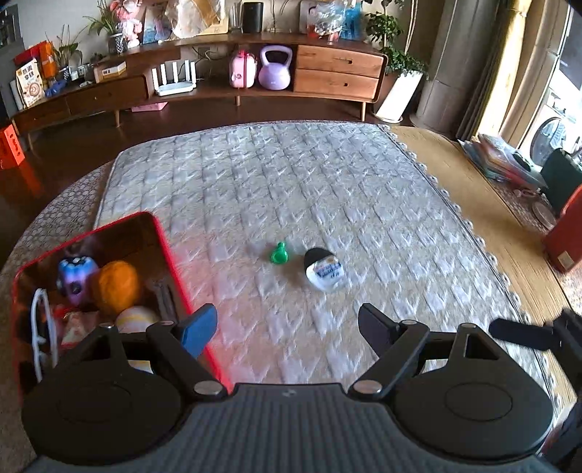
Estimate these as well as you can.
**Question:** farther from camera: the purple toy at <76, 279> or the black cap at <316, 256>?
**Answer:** The black cap lies farther out.

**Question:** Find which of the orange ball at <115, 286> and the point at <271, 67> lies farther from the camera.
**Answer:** The point at <271, 67> is further.

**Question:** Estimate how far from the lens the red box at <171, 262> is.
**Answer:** It's about 203 mm away.

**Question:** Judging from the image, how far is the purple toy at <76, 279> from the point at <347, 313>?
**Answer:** That's roughly 261 mm.

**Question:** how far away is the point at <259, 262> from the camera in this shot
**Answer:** Maybe 287 mm.

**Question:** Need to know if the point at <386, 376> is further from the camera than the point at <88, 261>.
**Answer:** no

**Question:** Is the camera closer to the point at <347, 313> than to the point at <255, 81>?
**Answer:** yes

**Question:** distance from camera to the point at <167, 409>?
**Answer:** Roughly 46 mm.

